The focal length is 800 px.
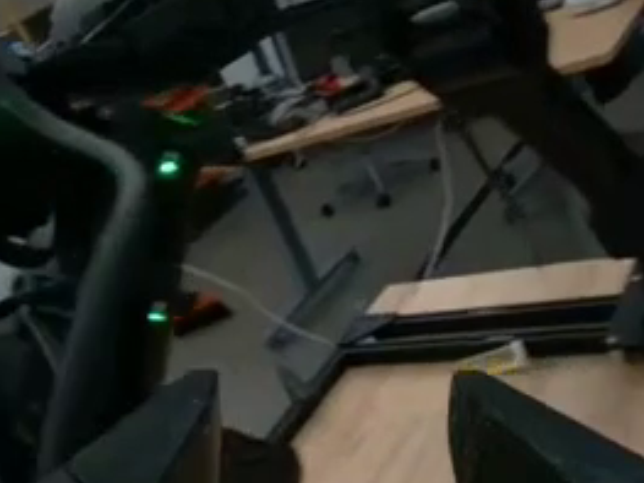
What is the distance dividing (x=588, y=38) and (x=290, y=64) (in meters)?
1.557

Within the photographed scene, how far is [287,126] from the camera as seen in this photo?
2.642 meters

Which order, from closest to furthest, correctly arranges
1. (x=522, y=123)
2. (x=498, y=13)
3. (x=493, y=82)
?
1. (x=498, y=13)
2. (x=493, y=82)
3. (x=522, y=123)

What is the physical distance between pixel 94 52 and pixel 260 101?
2.777m

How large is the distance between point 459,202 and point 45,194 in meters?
3.266

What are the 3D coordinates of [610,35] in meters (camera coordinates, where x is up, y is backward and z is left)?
(0.537, -2.137, -0.753)

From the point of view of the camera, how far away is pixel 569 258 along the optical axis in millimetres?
2644

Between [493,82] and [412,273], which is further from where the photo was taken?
[412,273]

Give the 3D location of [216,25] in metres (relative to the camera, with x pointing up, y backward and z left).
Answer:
(0.084, -0.310, 0.041)

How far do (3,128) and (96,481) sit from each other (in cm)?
21.3

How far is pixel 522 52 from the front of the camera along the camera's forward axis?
0.504 meters

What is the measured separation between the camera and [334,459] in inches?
30.07

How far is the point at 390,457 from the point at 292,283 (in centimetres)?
270.0

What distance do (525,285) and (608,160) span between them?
1.016 feet

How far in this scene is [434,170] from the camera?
4.000 m

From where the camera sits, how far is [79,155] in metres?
0.279

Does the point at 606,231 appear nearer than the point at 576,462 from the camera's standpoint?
No

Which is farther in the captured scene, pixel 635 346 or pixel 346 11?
pixel 635 346

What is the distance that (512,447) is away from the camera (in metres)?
0.086

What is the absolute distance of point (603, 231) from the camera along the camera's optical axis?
0.687 meters

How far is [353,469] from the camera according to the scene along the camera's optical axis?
2.425 feet

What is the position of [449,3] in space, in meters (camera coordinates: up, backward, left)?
(0.141, -0.482, -0.075)

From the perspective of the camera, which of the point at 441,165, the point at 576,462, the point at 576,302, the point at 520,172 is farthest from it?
the point at 441,165
